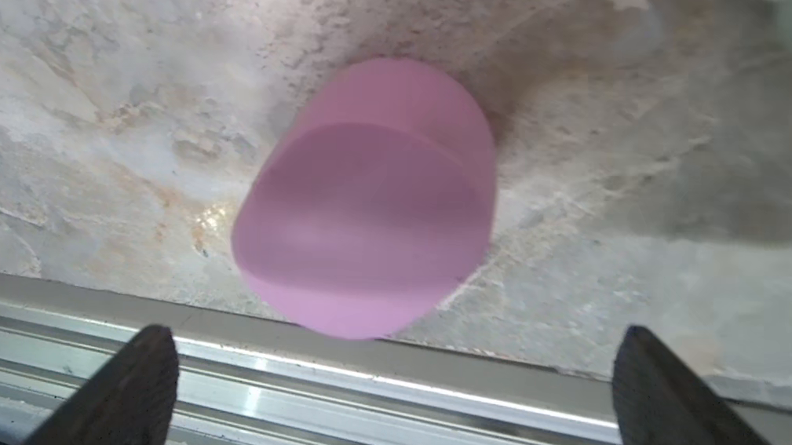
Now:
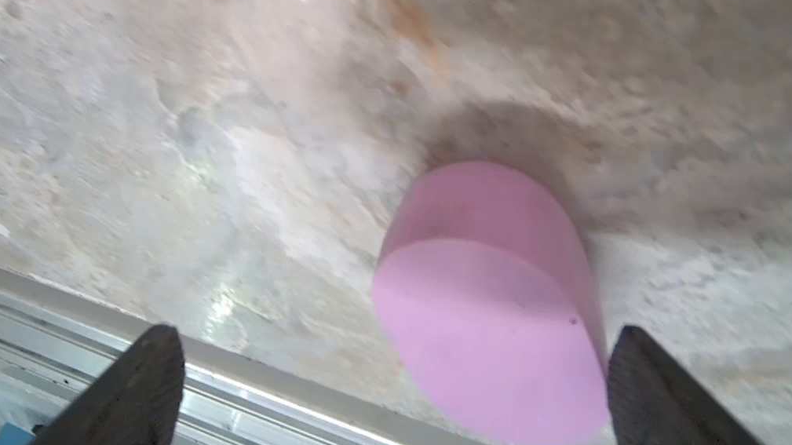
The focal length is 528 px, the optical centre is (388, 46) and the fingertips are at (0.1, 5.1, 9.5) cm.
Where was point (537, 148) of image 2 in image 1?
out of view
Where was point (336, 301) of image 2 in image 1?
[75, 183]
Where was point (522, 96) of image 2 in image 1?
out of view
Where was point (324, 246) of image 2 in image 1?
[34, 118]
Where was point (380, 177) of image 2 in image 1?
[29, 15]
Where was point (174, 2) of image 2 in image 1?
out of view
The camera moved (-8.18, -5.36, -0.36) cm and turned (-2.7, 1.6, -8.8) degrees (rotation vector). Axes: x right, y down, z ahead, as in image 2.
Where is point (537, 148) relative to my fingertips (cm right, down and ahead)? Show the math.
Match in image 1: out of view, so can't triangulate
Depth ≈ 10.6 cm
Right of the camera = (x - centre x) · depth / focal length = (537 - 388) · 10.6 / 528 = 3.0 cm
Down from the camera = (y - centre y) · depth / focal length = (148 - 46) · 10.6 / 528 = 2.0 cm
From the fingertips = (right, down, depth) - fingertips = (3.0, 2.0, 10.6) - (0.1, 5.1, 9.5) = (2.9, -3.1, 1.1) cm
Between the fingers? no
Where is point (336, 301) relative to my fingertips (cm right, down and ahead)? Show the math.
Match in image 1: (75, 183)
Lens distortion: small
Without the rotation = (75, 183) rotated by (2.7, -1.6, 8.8) degrees = (42, 108)
Parallax in x = 42 - 336 = -294 px
Pixels from centre = 42 - 388 = -346 px
Depth = (focal length · move right - pixels from centre · move ahead) / parallax = (528 · (-8.18) - (-346) · (-0.36)) / (-294) = (-4319.04 - 124.56) / (-294) = -4443.6 / (-294) = 15.1 cm
Right of the camera ≈ -1.5 cm
Down from the camera ≈ 6.8 cm
From the fingertips = (right, down, depth) - fingertips = (-1.5, 6.8, 15.1) - (0.1, 5.1, 9.5) = (-1.6, 1.7, 5.6) cm
Between the fingers? no
